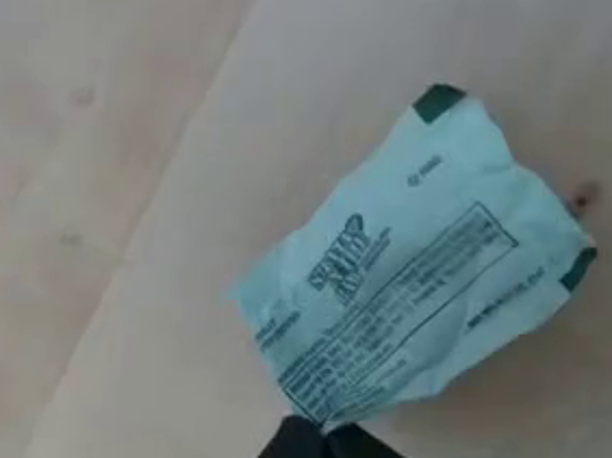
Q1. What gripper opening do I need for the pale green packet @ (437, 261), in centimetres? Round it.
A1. about 3 centimetres

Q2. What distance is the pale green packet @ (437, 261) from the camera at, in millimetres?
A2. about 102 millimetres

